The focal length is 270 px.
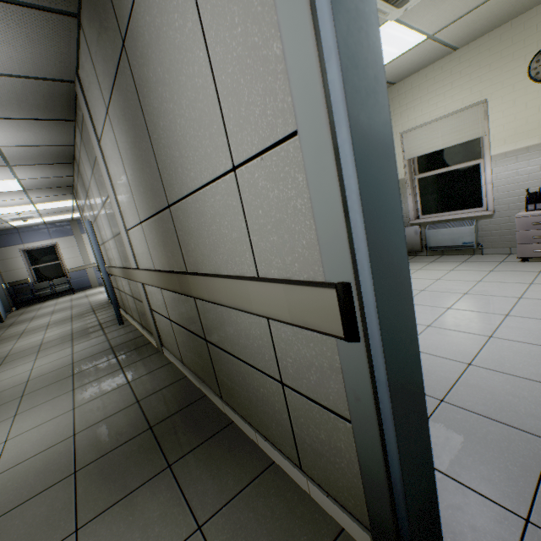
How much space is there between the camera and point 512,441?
4.60 ft

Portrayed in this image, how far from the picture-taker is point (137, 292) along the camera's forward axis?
389cm

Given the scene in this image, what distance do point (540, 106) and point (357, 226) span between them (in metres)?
5.09

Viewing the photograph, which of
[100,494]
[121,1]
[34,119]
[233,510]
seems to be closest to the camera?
[233,510]

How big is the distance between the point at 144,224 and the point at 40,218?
11.2 m

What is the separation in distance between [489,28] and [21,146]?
23.4ft

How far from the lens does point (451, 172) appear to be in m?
4.86

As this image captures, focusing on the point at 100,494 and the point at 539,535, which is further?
the point at 100,494

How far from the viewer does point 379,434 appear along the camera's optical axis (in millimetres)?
844

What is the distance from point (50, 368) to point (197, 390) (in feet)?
9.32

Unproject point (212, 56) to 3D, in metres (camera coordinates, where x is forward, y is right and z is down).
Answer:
(1.02, -0.22, -0.81)

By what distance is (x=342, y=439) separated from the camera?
105cm

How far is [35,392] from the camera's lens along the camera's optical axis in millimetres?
3182

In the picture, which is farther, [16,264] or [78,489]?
[16,264]

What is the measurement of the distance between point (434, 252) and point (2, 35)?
645cm

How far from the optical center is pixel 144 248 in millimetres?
2770

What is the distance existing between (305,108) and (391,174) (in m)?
0.30

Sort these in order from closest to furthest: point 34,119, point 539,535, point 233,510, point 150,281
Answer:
point 539,535, point 233,510, point 150,281, point 34,119

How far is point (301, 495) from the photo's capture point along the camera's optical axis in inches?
53.7

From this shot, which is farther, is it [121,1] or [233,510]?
[121,1]

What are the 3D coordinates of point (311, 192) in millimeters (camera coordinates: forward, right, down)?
(783, 119, -226)

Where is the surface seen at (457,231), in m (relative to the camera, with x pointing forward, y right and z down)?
(4.81, 3.33, -0.70)

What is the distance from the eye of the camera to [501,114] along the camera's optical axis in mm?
4055
